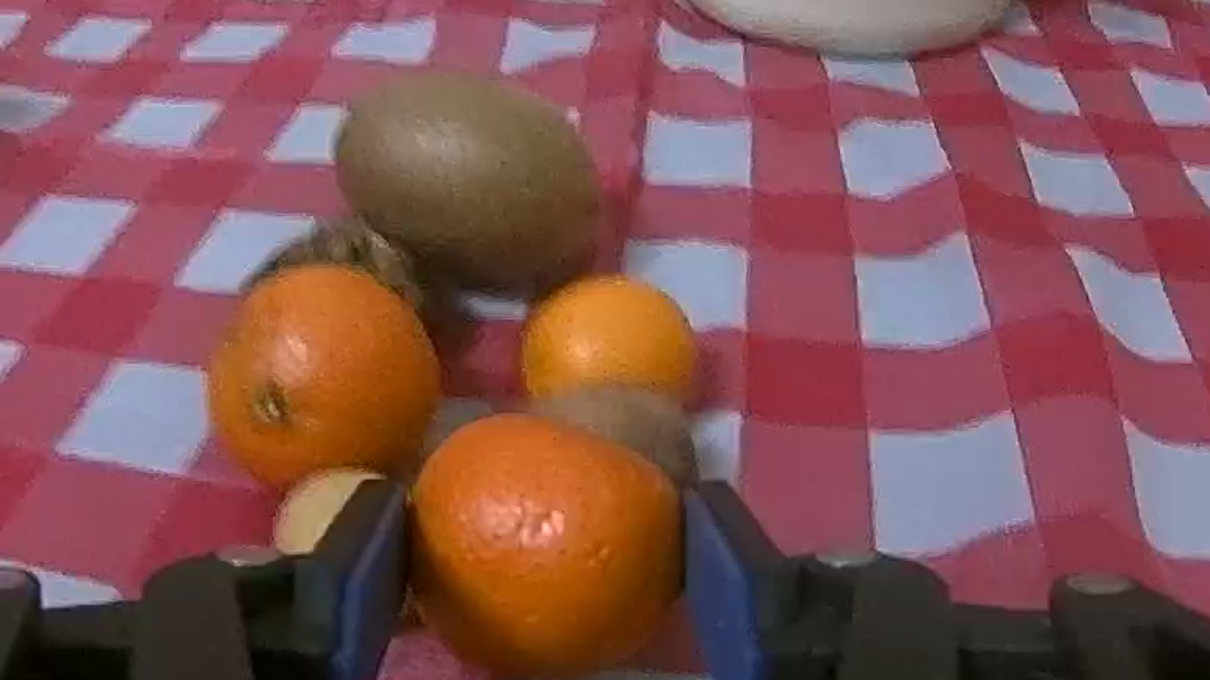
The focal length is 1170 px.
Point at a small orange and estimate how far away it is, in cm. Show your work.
Pixel: (320, 368)
Edges: (207, 389), (435, 354)
Size in pixels = sqrt((435 - 207)^2 + (389 - 354)^2) = 231 px
True size ≈ 4.0 cm
Depth = focal length * true size / size in pixels = 1170 * 4.0 / 231 = 20.3 cm
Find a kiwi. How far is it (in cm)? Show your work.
Pixel: (467, 170)
Edges: (360, 100), (590, 253)
Size in pixels = sqrt((590 - 360)^2 + (253 - 100)^2) = 276 px
True size ≈ 6.1 cm
Depth = focal length * true size / size in pixels = 1170 * 6.1 / 276 = 25.9 cm
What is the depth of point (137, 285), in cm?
27.2
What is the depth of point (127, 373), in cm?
24.3
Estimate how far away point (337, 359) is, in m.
0.192
